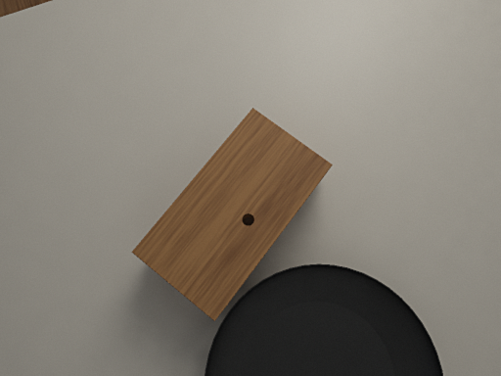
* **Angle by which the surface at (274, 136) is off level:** 0 deg
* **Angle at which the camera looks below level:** 76 deg
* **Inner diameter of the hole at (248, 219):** 12 millimeters
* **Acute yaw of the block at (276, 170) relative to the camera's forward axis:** 37 deg
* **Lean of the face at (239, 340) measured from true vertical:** 65 deg
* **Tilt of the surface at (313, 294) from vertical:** 67 deg
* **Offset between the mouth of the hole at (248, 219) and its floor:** 21 millimeters
